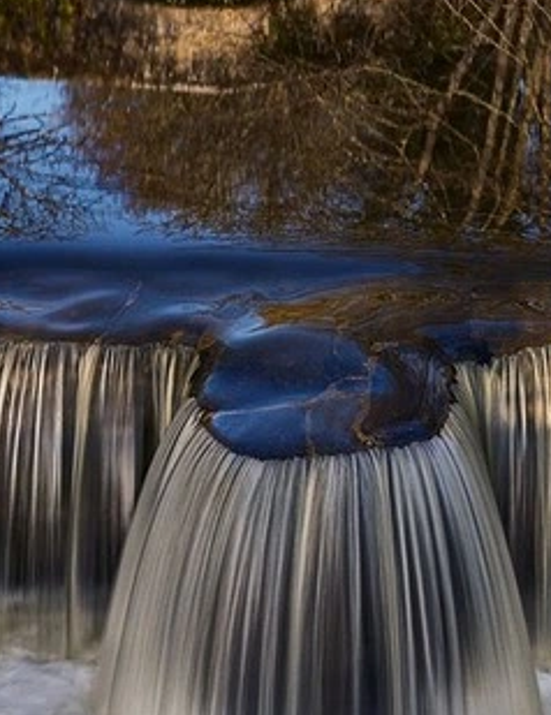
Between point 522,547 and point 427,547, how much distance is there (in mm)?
759

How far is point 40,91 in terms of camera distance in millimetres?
8238

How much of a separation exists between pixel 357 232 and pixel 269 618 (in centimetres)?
224

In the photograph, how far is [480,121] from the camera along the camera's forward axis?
7.56 metres

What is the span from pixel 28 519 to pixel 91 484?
21 cm

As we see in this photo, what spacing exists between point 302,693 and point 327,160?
3248mm

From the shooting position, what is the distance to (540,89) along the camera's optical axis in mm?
8054

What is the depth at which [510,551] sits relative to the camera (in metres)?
4.93

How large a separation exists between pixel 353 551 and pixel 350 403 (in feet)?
1.51

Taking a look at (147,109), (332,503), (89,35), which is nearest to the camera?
(332,503)

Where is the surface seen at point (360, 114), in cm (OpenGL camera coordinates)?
(39, 112, -773)

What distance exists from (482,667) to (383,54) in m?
5.03

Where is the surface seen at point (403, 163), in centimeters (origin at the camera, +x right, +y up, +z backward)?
(54, 81, -701)

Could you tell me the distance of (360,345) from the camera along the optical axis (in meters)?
4.87

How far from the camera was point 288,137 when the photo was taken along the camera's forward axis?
739 cm

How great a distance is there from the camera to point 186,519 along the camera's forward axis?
4350 mm

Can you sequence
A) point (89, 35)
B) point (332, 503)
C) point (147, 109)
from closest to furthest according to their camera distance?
point (332, 503), point (147, 109), point (89, 35)

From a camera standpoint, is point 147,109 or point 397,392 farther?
point 147,109

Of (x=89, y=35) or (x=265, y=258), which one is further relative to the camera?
(x=89, y=35)

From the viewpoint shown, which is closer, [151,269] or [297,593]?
[297,593]

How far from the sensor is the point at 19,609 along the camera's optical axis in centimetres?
501

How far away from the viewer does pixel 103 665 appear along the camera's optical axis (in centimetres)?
470

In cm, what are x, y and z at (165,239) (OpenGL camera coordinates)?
(-40, 43, -605)
